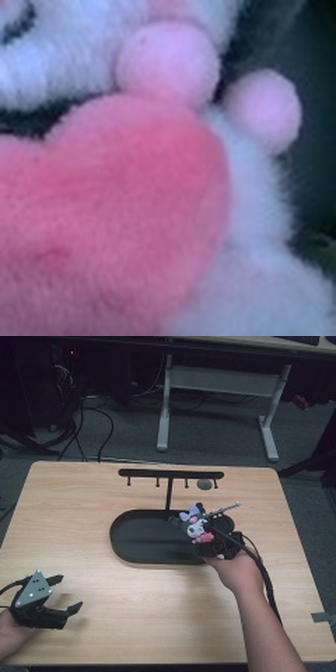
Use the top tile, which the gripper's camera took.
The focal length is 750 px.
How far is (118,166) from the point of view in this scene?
72 millimetres

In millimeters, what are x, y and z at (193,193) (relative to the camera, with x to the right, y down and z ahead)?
(2, 3, 74)

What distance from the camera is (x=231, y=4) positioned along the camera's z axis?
0.084 m

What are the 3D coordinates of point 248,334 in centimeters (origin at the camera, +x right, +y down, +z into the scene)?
(0.7, 1.6, 7.3)

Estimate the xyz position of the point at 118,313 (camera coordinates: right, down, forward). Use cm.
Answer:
(-0.5, 1.4, 7.1)

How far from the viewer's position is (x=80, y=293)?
6.9cm

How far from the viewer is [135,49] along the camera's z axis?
78 millimetres

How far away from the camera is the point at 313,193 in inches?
8.04

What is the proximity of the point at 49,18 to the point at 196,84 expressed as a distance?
17 mm

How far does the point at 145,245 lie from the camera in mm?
71

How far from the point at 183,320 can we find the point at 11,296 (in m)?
0.017

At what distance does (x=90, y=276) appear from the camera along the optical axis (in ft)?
0.227

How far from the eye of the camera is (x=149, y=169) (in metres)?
0.073

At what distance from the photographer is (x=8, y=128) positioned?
0.081 meters
